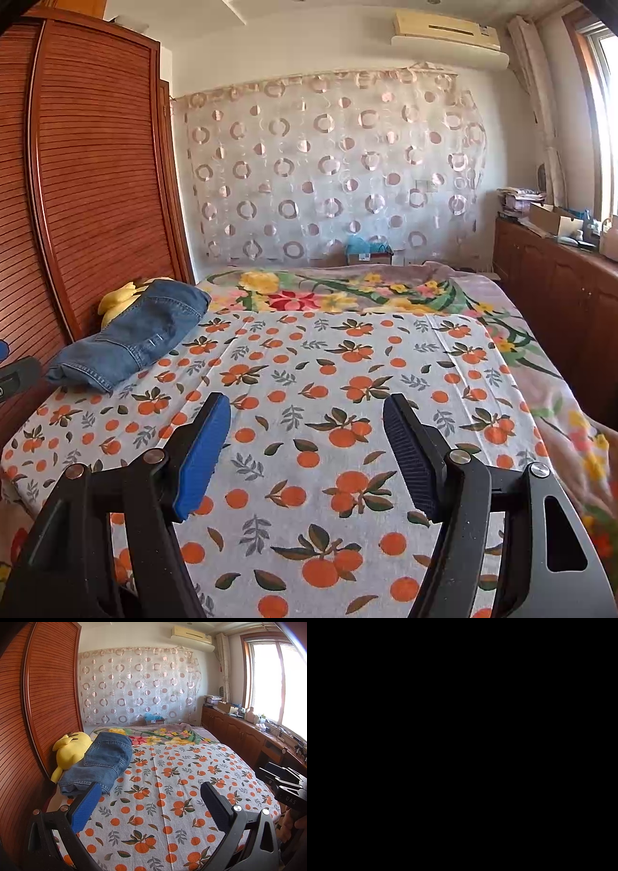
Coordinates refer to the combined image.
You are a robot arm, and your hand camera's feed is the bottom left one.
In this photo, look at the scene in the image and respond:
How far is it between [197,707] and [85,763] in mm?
2267

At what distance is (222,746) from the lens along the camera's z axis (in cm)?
51.6

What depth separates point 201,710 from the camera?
2123 mm

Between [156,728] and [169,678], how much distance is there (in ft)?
3.536

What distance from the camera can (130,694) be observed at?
6.039 ft

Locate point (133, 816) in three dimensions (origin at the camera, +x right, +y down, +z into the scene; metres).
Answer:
(-0.037, 0.141, 0.228)

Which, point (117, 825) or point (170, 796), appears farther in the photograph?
point (170, 796)

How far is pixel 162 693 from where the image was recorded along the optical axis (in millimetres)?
1910

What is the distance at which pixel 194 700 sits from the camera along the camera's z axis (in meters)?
2.007

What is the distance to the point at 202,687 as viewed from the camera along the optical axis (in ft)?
6.229

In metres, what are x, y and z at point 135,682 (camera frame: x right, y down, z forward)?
(-0.253, -1.148, 1.755)

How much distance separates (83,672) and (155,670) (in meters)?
1.265

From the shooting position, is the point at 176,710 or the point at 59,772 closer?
the point at 59,772

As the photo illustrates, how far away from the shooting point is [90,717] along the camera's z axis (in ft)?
6.273

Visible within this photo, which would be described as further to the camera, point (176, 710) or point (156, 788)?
point (176, 710)

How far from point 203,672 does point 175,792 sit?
2374 mm

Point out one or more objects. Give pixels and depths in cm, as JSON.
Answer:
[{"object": "yellow plush", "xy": [70, 750], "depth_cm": 59.7}, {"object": "bed", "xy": [172, 813], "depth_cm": 23.4}]

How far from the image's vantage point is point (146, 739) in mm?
1180
